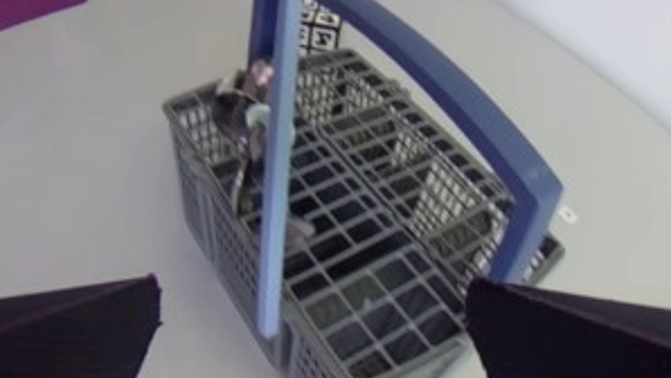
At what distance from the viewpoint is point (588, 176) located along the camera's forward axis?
0.49 metres

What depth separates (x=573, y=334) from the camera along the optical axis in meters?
0.07

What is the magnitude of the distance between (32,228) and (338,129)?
0.870 ft

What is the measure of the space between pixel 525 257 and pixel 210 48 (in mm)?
465

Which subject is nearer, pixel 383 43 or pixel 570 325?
pixel 570 325

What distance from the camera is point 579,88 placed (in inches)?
23.42

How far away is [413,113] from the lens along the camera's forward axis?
12.97 inches

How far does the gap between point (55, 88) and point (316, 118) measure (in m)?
0.34

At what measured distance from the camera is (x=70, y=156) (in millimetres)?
425

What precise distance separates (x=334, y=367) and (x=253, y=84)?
16.9 cm

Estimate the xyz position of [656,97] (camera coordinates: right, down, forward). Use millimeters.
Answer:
(431, -115, 582)

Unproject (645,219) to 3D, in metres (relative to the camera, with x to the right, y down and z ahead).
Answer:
(0.317, 0.035, 0.456)

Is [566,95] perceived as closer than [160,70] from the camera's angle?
No

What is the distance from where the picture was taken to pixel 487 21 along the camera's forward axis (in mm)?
679

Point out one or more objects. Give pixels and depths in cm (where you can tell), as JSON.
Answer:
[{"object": "basket", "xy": [374, 239], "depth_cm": 25.5}, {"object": "hanging blue utensil", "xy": [278, 118]}]

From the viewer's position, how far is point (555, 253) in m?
0.26

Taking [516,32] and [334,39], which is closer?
[334,39]

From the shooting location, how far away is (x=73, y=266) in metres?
0.35
